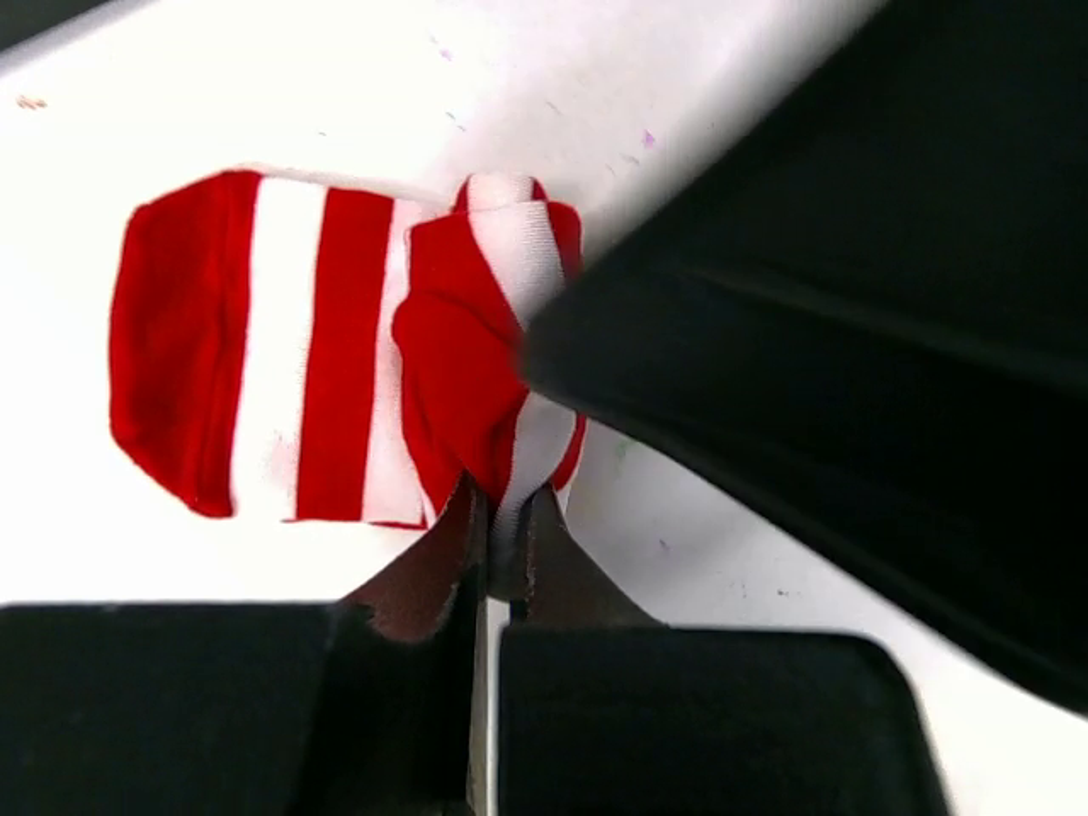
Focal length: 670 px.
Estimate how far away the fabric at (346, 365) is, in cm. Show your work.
Physical span ≈ 8.0 cm
Opposite edges: (344, 518), (349, 190)
Span in pixels = √((349 - 344)² + (518 - 190)²) = 328 px
Depth = focal length · physical span / span in pixels = 670 · 8.0 / 328 = 16.3 cm
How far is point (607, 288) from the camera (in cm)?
8.7
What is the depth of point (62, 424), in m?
0.16
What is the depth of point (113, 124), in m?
0.15
